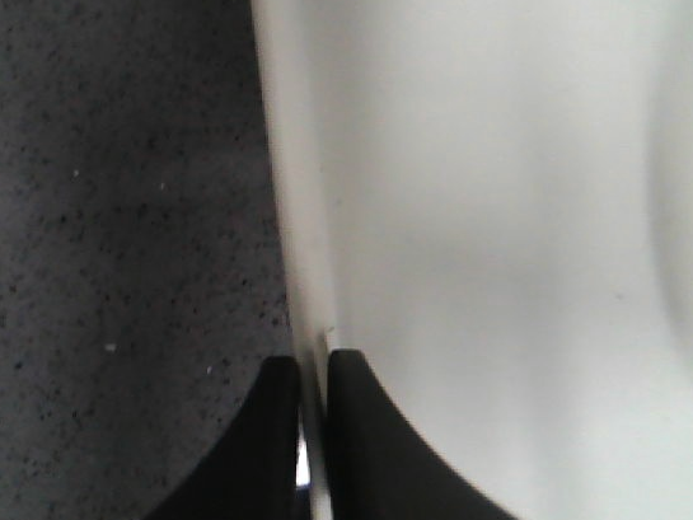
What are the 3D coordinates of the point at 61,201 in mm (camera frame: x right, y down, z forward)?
(-104, -21, 226)

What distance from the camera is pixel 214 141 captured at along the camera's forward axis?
229mm

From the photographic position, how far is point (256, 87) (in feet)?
0.752

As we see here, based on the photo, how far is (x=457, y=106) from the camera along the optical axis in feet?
0.496

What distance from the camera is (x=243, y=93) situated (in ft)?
0.751

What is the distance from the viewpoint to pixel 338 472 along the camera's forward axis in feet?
0.319

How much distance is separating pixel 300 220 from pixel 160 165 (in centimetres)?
9.6

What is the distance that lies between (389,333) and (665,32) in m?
0.099

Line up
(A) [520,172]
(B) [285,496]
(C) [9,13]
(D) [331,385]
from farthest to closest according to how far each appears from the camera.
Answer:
1. (C) [9,13]
2. (A) [520,172]
3. (D) [331,385]
4. (B) [285,496]

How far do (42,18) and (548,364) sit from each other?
0.206 meters

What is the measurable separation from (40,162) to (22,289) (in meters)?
0.047

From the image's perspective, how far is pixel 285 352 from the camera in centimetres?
23.4

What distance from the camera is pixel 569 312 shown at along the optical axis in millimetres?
157

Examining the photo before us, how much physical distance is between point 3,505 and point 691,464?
220mm

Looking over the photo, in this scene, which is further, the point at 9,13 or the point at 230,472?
the point at 9,13

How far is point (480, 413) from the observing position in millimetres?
154

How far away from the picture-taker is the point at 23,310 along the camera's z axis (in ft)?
0.740

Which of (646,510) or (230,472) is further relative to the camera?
(646,510)

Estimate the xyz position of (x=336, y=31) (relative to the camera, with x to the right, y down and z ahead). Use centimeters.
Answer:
(-0.2, -5.5, 14.9)

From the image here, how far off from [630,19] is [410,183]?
0.067m

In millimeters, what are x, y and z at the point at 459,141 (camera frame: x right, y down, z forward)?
(27, -28, 151)

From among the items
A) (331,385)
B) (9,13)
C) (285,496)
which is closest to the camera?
(285,496)

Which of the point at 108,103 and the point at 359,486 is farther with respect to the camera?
the point at 108,103
